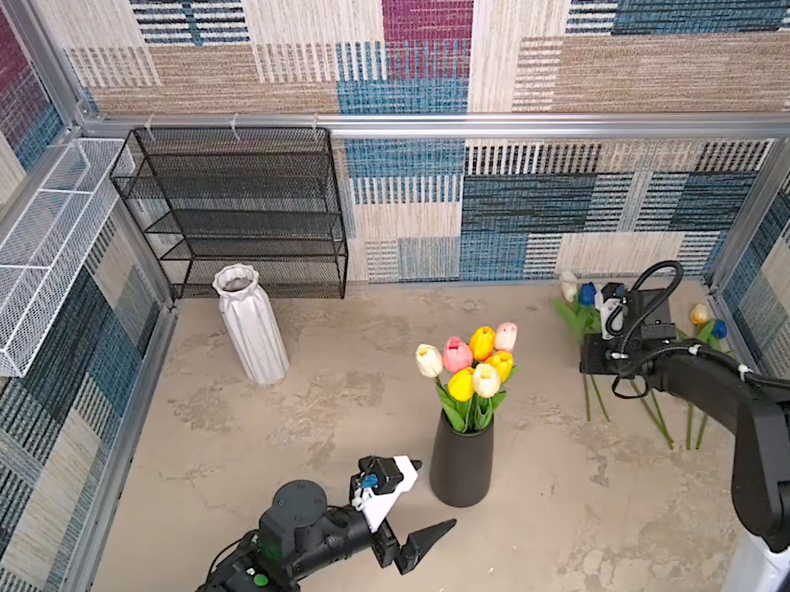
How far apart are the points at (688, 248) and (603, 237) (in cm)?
19.4
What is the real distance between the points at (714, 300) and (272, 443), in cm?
97.4
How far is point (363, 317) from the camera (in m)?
1.19
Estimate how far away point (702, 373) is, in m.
0.66
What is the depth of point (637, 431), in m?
1.02
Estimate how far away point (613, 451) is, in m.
0.99
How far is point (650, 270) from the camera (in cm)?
89.3
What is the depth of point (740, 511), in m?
0.56
